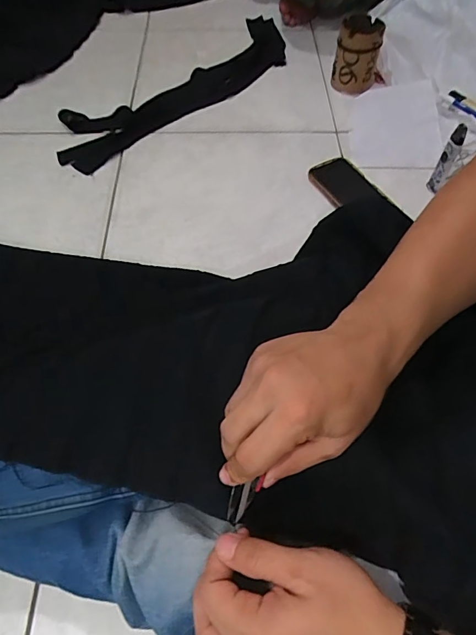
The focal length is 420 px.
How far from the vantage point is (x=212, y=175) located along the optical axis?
0.733m

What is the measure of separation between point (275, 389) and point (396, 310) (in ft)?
0.360

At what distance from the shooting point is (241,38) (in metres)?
0.954

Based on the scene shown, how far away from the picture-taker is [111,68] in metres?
1.004

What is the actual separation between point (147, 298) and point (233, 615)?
42.3 cm

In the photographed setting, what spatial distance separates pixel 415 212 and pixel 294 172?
21.2 centimetres

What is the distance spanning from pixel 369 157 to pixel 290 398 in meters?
0.643

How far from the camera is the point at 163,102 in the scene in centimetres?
80.4

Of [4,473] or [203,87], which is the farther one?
[203,87]

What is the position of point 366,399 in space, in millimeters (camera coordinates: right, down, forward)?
(84, 53, 273)

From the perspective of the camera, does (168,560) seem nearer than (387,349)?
No

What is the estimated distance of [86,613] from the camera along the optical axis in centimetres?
39.9

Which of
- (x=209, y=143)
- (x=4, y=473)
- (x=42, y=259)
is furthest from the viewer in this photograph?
(x=209, y=143)

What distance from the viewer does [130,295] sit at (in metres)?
0.595

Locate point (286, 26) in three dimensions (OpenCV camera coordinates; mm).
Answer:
(113, -680, 983)

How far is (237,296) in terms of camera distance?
1.962ft

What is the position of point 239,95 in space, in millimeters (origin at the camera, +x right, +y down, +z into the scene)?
(4, -437, 829)

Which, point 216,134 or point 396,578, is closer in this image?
point 396,578

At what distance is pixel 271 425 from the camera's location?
0.249 m

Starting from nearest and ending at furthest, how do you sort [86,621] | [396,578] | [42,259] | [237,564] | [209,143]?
[237,564]
[396,578]
[86,621]
[42,259]
[209,143]

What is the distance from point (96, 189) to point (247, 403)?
0.571 metres

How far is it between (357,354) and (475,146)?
67.8 centimetres

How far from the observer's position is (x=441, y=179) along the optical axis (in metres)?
0.681
